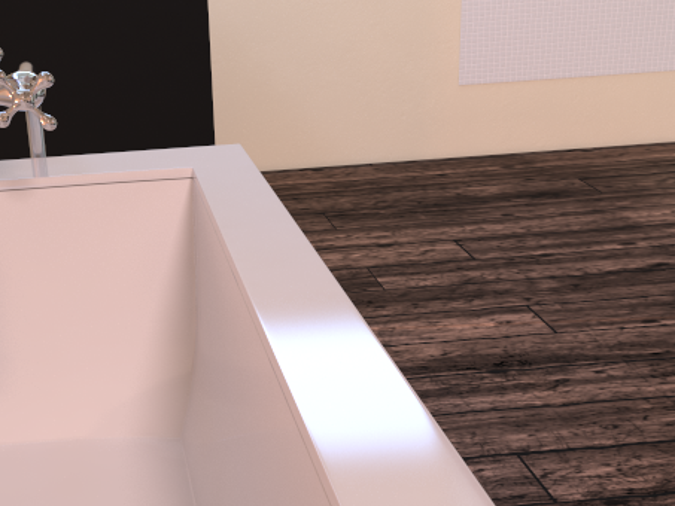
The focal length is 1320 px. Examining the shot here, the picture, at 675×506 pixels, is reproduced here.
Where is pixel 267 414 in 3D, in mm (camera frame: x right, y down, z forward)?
(-63, 146, 1195)

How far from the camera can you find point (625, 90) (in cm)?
509

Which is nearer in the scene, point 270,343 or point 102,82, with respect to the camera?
point 270,343

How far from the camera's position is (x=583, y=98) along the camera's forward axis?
5071mm

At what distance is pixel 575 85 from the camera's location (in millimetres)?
5051

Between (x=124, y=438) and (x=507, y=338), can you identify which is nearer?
(x=124, y=438)

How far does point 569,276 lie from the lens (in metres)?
3.58

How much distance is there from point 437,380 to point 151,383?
110 centimetres

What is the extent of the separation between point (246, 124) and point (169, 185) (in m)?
3.00

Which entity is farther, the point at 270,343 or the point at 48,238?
the point at 48,238

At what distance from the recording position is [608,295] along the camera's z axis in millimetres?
3417

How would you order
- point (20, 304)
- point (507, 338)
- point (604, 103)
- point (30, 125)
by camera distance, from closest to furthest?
point (20, 304), point (30, 125), point (507, 338), point (604, 103)

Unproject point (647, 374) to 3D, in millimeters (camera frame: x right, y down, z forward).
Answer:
(651, 262, 2891)

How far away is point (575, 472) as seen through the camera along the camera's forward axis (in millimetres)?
2425

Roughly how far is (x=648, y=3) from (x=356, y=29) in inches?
41.2

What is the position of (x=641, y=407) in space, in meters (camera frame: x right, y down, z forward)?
(0.60, 0.31, 2.72)

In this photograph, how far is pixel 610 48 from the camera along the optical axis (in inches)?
198

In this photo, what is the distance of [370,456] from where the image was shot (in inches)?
36.6

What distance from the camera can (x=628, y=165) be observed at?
15.8 feet

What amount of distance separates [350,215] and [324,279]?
2.92 m

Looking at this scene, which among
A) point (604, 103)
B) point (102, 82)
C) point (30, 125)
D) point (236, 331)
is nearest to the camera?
point (236, 331)

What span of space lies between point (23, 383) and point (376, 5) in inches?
126

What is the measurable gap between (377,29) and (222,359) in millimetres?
3403
